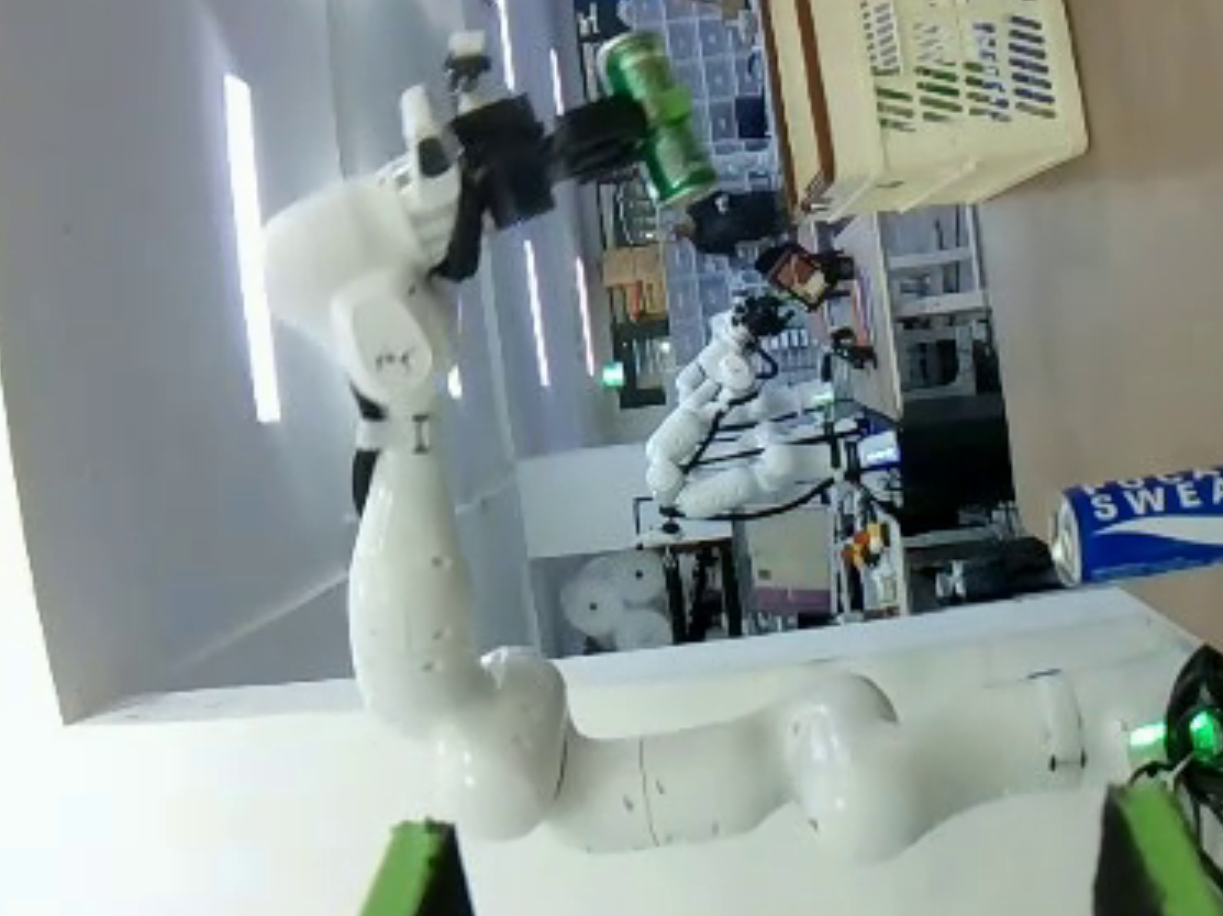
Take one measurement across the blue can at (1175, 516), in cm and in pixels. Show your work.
Actual size ≈ 4.6 cm
Edges: (1169, 475), (1183, 567)
Apparent size = √((1183 - 1169)² + (567 - 475)²) = 93 px
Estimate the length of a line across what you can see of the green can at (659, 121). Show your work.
Actual size ≈ 13.3 cm
Edges: (623, 39), (694, 198)
Apparent size = √((694 - 623)² + (198 - 39)²) = 174 px
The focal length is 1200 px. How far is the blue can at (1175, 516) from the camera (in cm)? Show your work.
Depth = focal length × actual size / apparent size = 1200 × 4.6 / 93 = 59.4 cm
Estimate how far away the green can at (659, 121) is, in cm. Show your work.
Depth = focal length × actual size / apparent size = 1200 × 13.3 / 174 = 91.7 cm
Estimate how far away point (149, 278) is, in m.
2.90
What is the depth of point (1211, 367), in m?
0.64
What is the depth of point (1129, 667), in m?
1.04
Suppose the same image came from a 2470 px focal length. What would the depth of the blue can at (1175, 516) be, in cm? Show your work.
Depth = focal length × actual size / apparent size = 2470 × 4.6 / 93 = 122.2 cm
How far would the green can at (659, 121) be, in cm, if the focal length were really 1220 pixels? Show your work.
Depth = focal length × actual size / apparent size = 1220 × 13.3 / 174 = 93.3 cm
